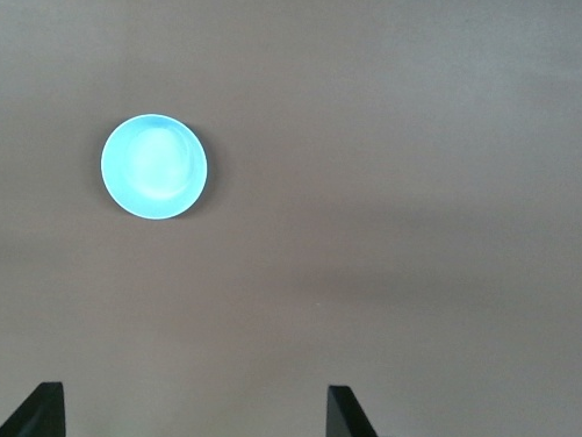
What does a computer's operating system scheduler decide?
It decides which process or thread runs on the processor and when.
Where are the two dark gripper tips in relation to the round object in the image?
Both gripper tips are below the round object, along the bottom edge of the image.
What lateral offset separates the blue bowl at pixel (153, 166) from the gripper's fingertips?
78 mm to the left
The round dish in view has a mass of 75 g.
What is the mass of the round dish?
75 g
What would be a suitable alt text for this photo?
A light blue bowl sits on a plain grey-brown surface, with two dark gripper tips at the bottom edge.
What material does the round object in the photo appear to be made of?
It appears to be made of smooth plastic.
